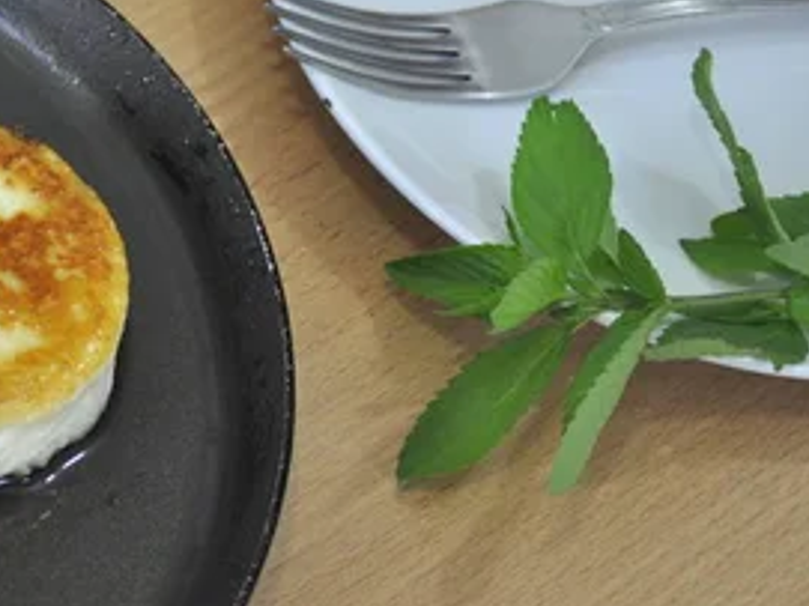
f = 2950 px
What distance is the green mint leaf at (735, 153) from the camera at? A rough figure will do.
Around 55 centimetres.

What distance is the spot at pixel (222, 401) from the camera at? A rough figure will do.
Around 53 centimetres.

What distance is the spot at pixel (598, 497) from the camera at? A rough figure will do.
Around 55 centimetres.

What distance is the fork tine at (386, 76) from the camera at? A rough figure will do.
Around 58 centimetres.

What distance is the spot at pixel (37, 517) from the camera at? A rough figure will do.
Around 51 centimetres.

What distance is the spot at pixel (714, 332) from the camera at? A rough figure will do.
Around 54 centimetres.

